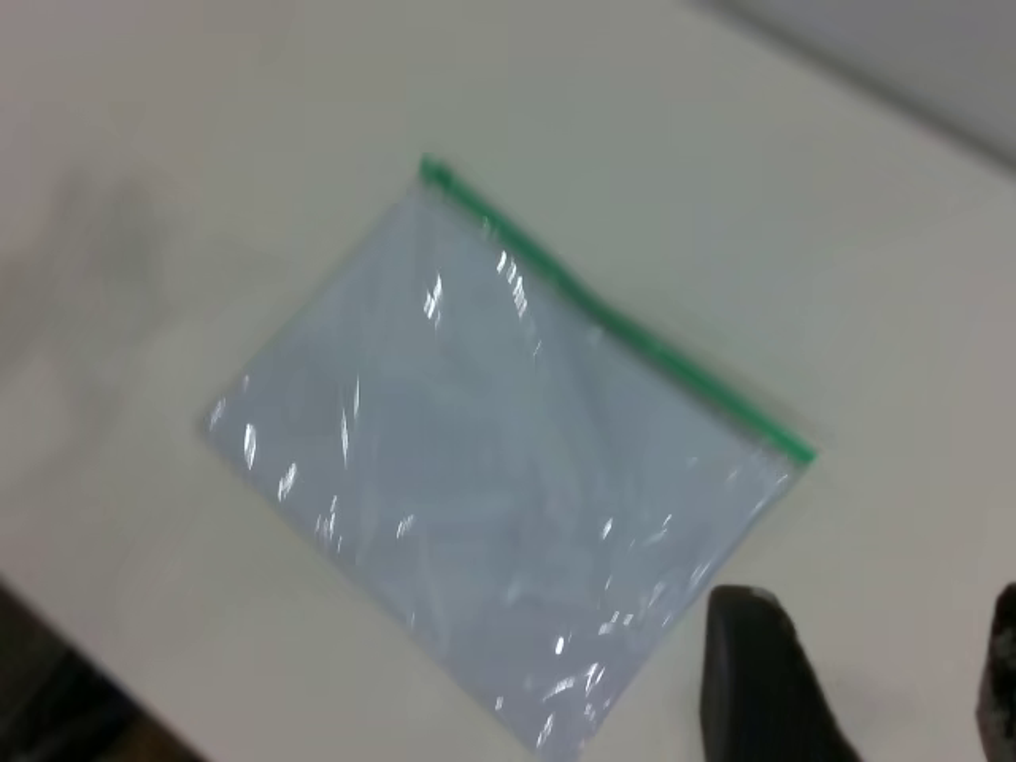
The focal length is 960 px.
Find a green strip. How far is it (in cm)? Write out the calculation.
Pixel: (435, 173)
Opposite edges: (421, 166), (807, 463)
Size in pixels = √((807 - 421)² + (463 - 166)²) = 487 px
True size ≈ 31.4 cm
Depth = focal length · true size / size in pixels = 960 · 31.4 / 487 = 61.9 cm
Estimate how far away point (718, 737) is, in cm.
9.1
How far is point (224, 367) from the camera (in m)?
0.640
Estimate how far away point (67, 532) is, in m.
0.630
